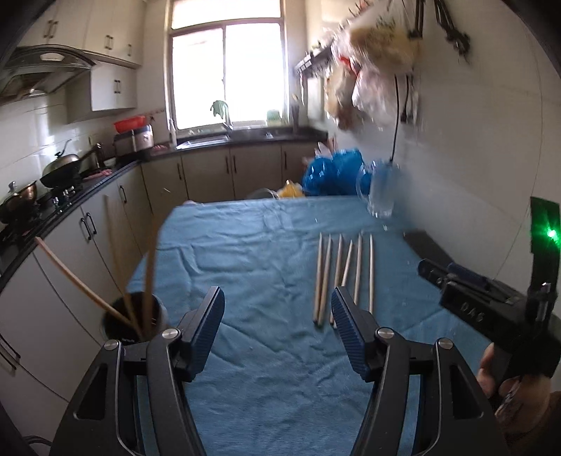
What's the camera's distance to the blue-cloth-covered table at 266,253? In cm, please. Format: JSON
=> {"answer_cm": 43.2}
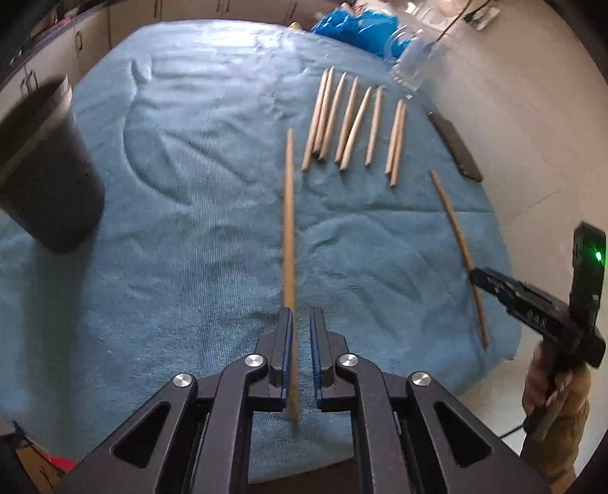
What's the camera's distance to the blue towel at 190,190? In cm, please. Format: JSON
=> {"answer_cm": 15.2}
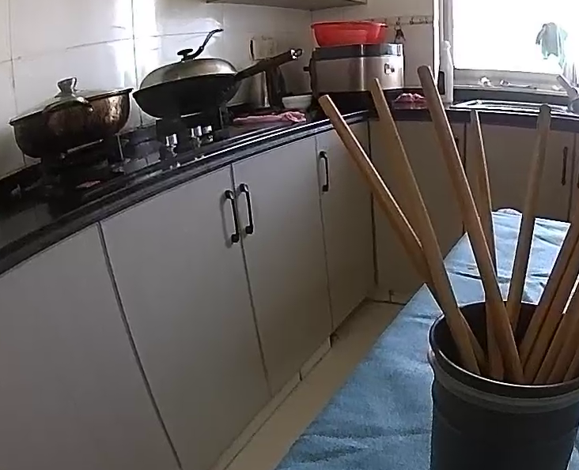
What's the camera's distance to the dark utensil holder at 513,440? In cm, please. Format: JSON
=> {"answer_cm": 17.2}
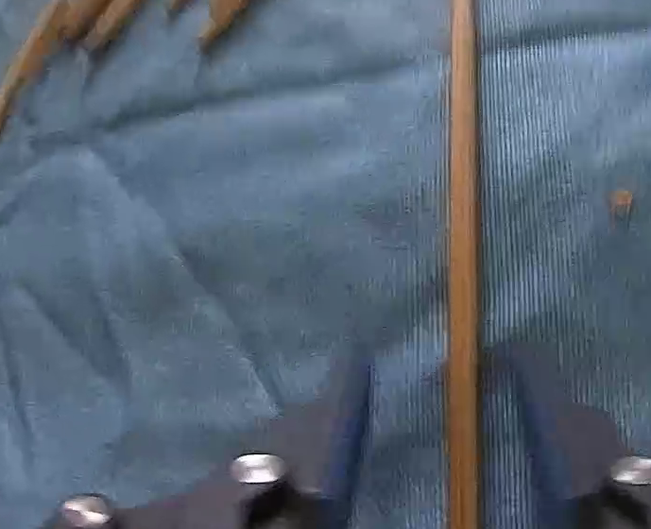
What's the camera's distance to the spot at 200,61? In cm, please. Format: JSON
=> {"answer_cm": 19.5}
